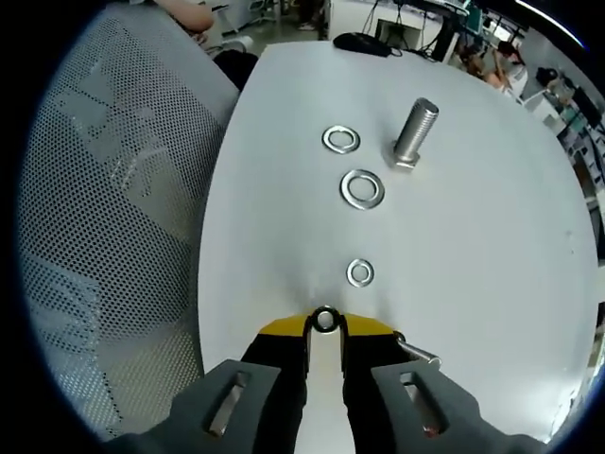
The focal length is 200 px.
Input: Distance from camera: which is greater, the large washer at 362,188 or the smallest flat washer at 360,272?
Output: The large washer.
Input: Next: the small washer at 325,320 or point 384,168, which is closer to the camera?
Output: The small washer at 325,320 is in front.
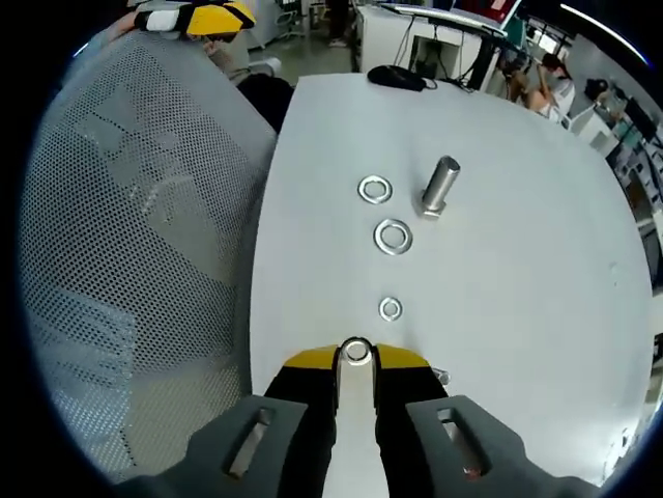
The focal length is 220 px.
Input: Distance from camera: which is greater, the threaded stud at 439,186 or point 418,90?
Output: Point 418,90.
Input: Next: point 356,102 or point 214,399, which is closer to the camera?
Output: Point 214,399 is in front.
